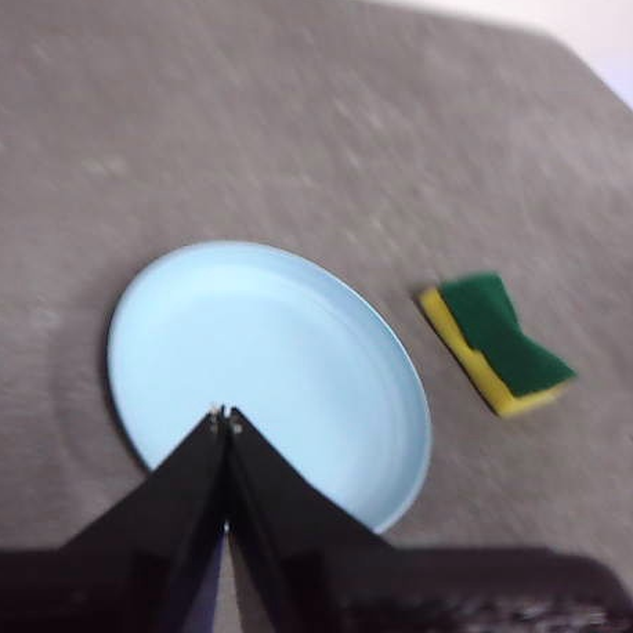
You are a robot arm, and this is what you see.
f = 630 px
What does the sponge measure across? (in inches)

1.9

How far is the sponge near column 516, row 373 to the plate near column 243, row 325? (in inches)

7.7

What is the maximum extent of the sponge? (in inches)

4.2

